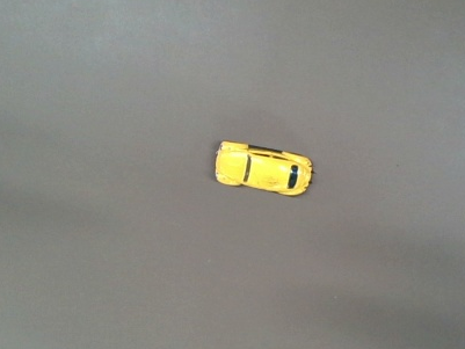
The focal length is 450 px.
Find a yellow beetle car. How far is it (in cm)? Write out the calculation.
Position in the image: (266, 168)
Edge pixels: (216, 160), (311, 177)
Apparent span = √((311 − 216)² + (177 − 160)²) = 97 px
Real span ≈ 10.5 cm
Distance = focal length × real span ÷ apparent span = 450 × 10.5 ÷ 97 = 48.7 cm
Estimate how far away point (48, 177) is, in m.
0.529
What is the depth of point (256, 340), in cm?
55.4
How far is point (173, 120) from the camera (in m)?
0.509
